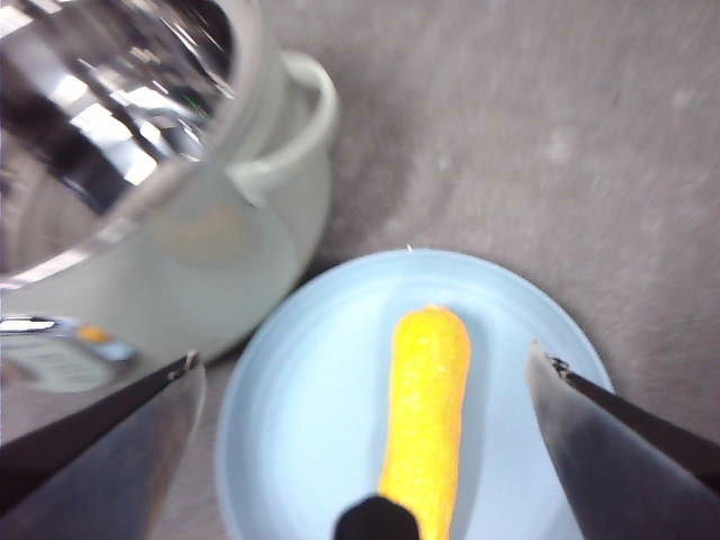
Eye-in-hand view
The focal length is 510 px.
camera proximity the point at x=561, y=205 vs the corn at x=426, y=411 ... the corn at x=426, y=411
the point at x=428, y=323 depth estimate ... 26 cm
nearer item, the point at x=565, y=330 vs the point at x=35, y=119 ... the point at x=565, y=330
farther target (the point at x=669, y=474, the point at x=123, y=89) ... the point at x=123, y=89
